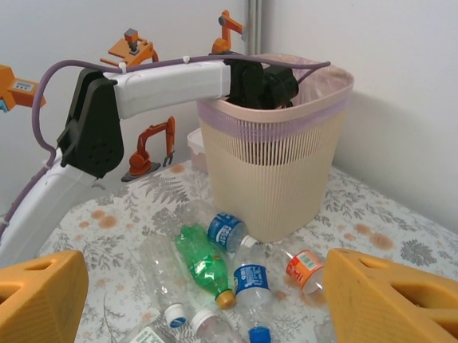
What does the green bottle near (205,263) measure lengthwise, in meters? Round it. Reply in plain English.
From one end to the other, the green bottle near (205,263) is roughly 0.17 meters.
